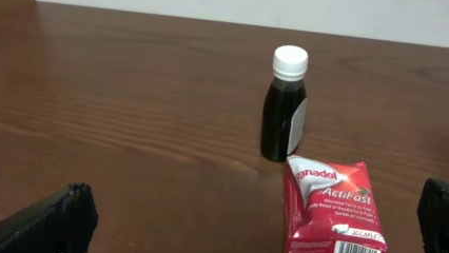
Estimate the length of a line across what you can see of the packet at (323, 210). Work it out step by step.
True size ~ 7.1 cm
Endpoints: (284, 210), (376, 211)
Apparent size = sqrt((376 - 284)**2 + (211 - 210)**2) = 92 px
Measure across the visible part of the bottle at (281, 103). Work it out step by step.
True size ~ 3.8 cm
Endpoints: (264, 101), (305, 106)
Apparent size = sqrt((305 - 264)**2 + (106 - 101)**2) = 41 px
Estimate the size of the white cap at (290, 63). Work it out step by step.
True size ~ 3.1 cm
Endpoints: (290, 45), (290, 80)
Apparent size = 80 - 45 = 35 px
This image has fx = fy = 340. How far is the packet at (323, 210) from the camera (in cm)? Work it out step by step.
Distance from the camera = focal length * true size / apparent size = 340 * 7.1 / 92 = 26.2 cm
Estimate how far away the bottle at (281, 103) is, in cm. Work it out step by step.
Distance from the camera = focal length * true size / apparent size = 340 * 3.8 / 41 = 31.5 cm
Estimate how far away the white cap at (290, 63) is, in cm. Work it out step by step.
Distance from the camera = focal length * true size / apparent size = 340 * 3.1 / 35 = 30.1 cm
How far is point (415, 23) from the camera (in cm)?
57.4
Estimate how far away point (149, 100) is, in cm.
42.1
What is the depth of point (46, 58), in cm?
49.8
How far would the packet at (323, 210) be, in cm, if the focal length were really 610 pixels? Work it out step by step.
Distance from the camera = focal length * true size / apparent size = 610 * 7.1 / 92 = 47.1 cm
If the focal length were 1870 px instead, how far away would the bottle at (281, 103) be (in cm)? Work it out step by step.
Distance from the camera = focal length * true size / apparent size = 1870 * 3.8 / 41 = 173.3 cm
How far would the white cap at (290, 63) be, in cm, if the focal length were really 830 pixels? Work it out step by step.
Distance from the camera = focal length * true size / apparent size = 830 * 3.1 / 35 = 73.5 cm
